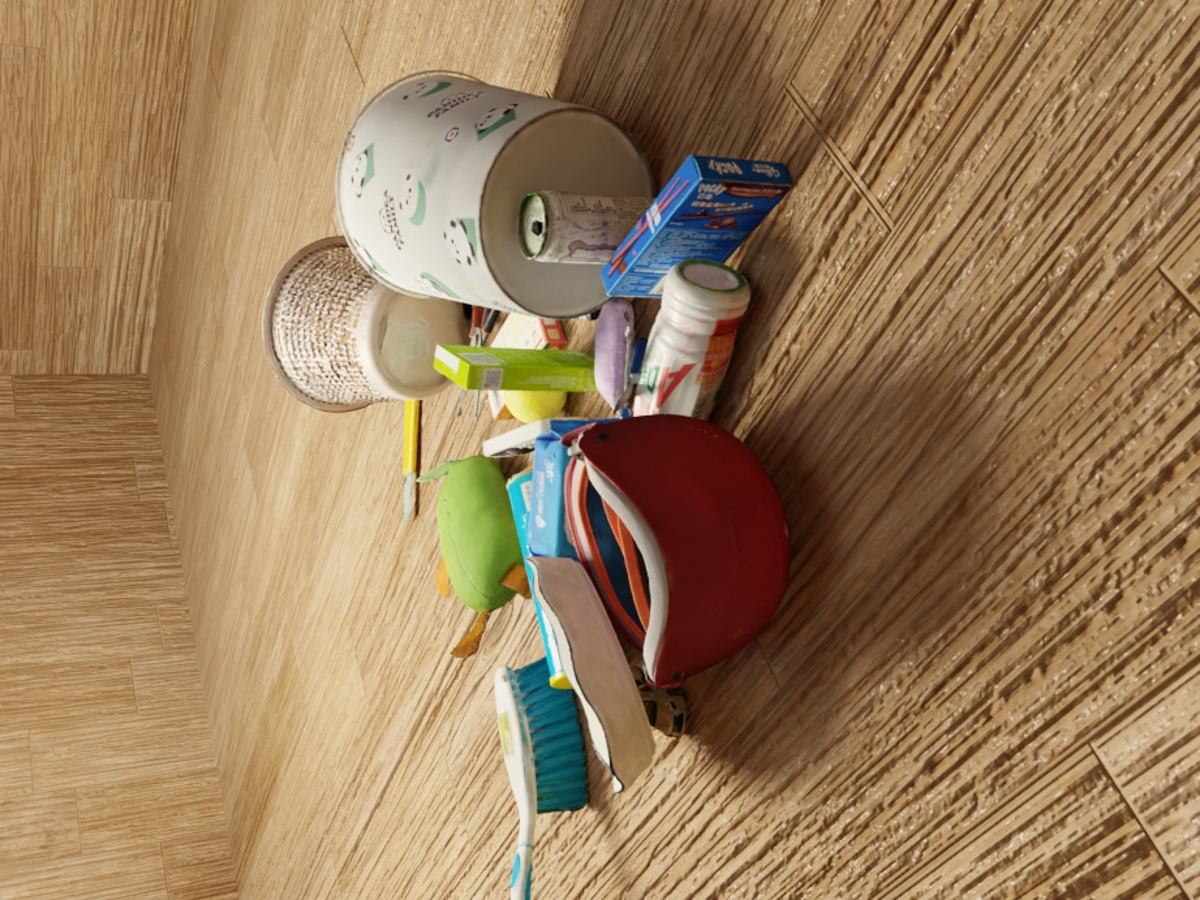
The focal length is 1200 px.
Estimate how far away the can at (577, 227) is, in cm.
99.5
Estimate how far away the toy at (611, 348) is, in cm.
109.0
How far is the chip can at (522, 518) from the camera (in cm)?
117.3
